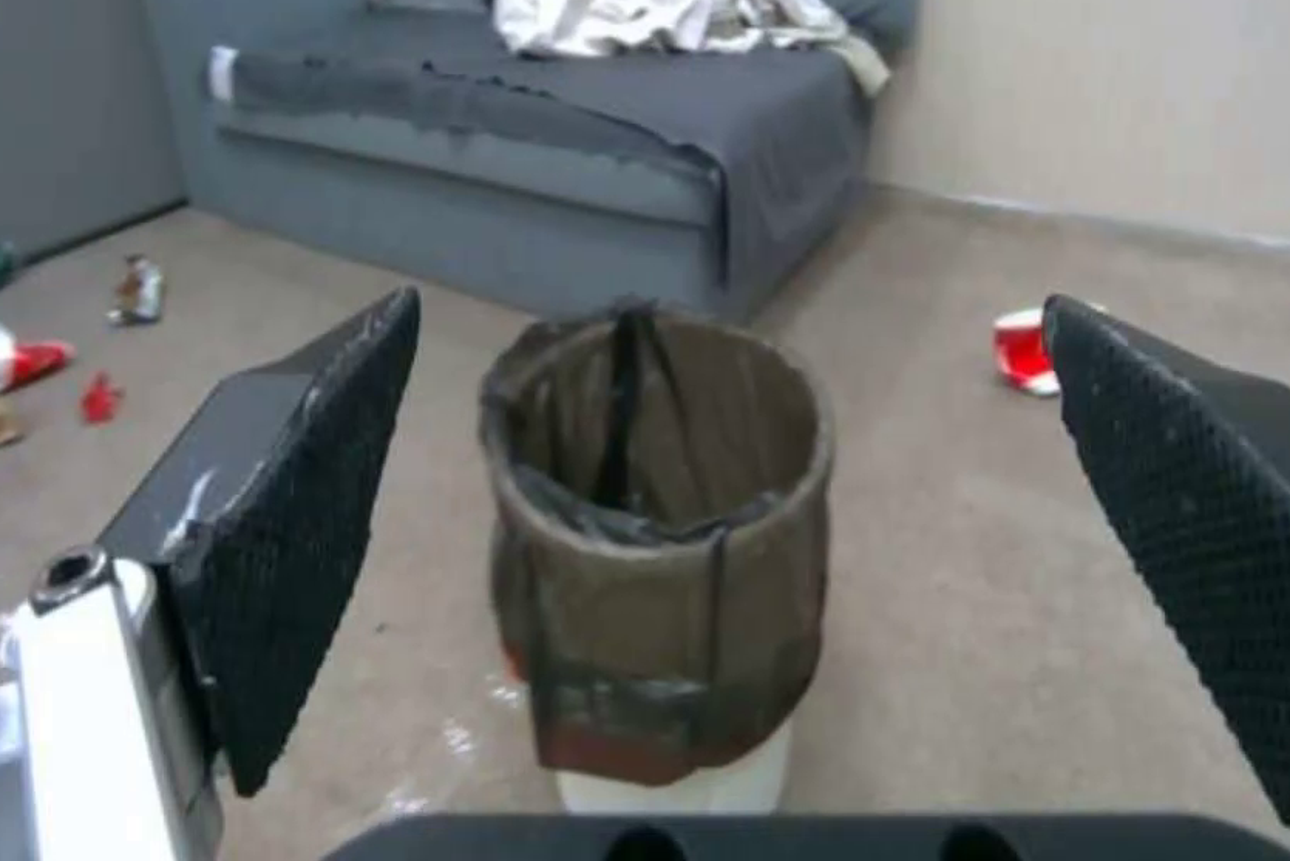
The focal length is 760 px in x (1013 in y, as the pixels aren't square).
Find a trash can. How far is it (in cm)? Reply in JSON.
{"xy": [663, 558], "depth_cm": 42.7}
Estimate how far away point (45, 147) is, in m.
1.559
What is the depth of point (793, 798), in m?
0.594
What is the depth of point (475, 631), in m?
0.747
